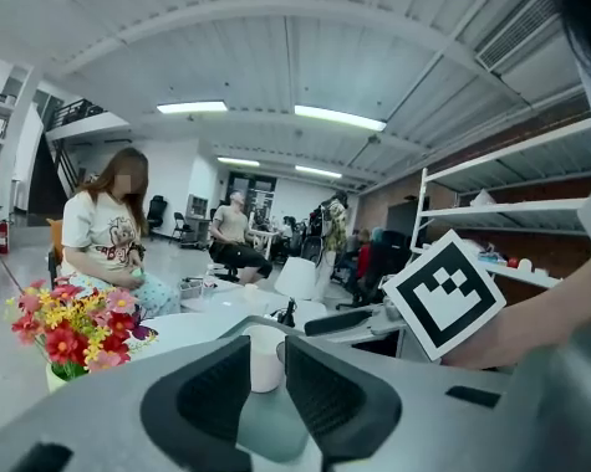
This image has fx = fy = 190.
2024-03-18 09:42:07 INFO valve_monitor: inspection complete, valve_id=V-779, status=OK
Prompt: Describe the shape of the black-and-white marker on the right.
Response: The marker is square and appears tilted onto one corner.

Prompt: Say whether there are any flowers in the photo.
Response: Yes, there are.

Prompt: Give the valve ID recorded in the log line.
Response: V-779

Prompt: Tell me how far it is between the cup @ (264, 357) and the spot at (183, 319).
Response: distance from the cup @ (264, 357) to the spot at (183, 319) is roughly 31 centimeters

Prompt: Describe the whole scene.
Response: This is a wide-angle view of an indoor workspace with a white ceiling, long lights and metal shelves on the right. Colorful flowers stand at the lower left near a seated person with long hair, and more people and chairs are further back. Dark gripper jaws surround a pale cup in the foreground, and an arm is visible beside a black-and-white square marker.

